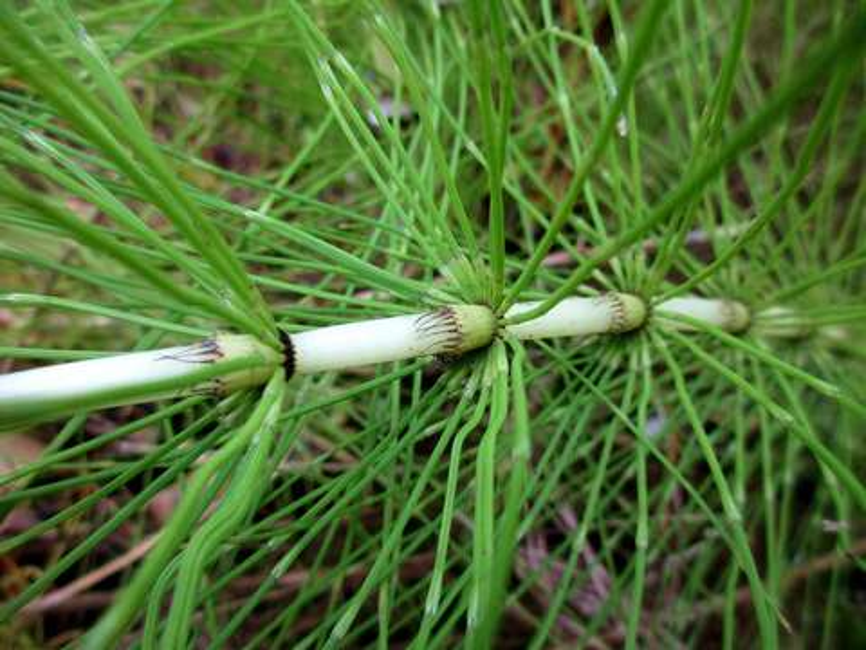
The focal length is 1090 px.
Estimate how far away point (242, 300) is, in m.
0.185
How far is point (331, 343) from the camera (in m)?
0.203
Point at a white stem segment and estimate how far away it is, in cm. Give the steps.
Pixel: (392, 338)
Edges: (287, 352), (495, 324)
Apparent size = sqrt((495 - 287)^2 + (352 - 324)^2) = 210 px
Physical size ≈ 4.0 cm
Depth = focal length * physical size / apparent size = 1090 * 4.0 / 210 = 20.8 cm
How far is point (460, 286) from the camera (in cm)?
21.9
